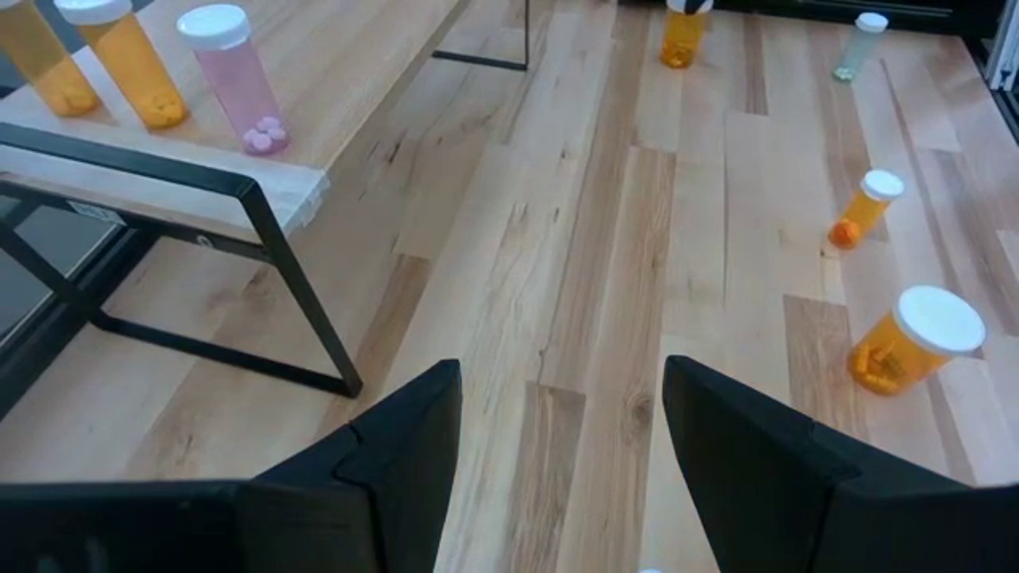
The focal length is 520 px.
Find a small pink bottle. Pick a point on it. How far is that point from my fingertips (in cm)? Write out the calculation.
Where the fingertips would meet: pixel (562, 382), depth ≈ 11.0 cm
Small pink bottle: pixel (214, 26), depth ≈ 20.7 cm
Forward = object depth - fingertip depth = 20.7 - 11.0 = 9.7 cm
Right of the fingertips ≈ -13.2 cm
Down from the fingertips ≈ -12.7 cm
Straight-line distance = √(forward² + right² + down²) = √(9.7² + (-13.2)² + (-12.7)²) = 20.7 cm
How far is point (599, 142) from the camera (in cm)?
49.1
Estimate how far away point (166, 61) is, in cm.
30.0
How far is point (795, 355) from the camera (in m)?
0.358
